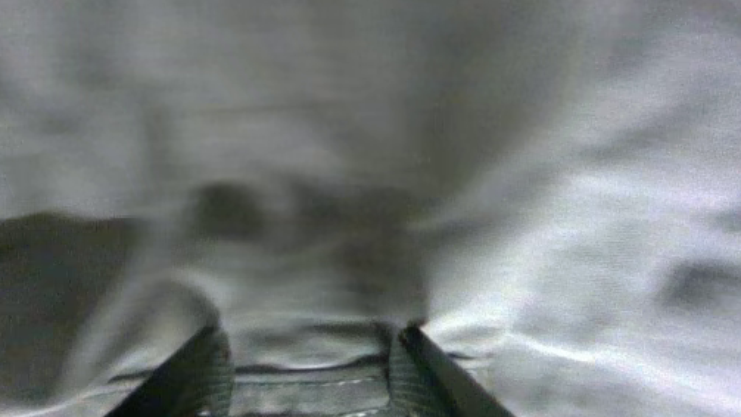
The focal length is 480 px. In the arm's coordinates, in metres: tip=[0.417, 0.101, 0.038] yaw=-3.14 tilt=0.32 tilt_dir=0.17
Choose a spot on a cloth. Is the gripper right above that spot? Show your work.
Cloth: at (304, 127)
Where the gripper would land: (323, 314)
Gap right in the image ≈ -0.005 m
Gap up in the image ≈ 0.042 m
Image right, in the arm's axes = (cos(yaw), sin(yaw)) = (cos(-3.14), sin(-3.14)) = (-1.000, -0.002)
Image up, in the arm's axes = (-sin(yaw), cos(yaw)) = (0.002, -1.000)
Move = gap right * image right + gap up * image up = -0.005 * (-1.000, -0.002) + 0.042 * (0.002, -1.000) = (0.005, -0.042) m
New position = tip + move = (0.417, 0.101) + (0.005, -0.042) = (0.422, 0.059) m
Distance to move = sqrt(0.005^2 + (-0.042)^2) = 0.042 m
Lined up (within 0.02 m)? 0.042 >= 0.02, so no
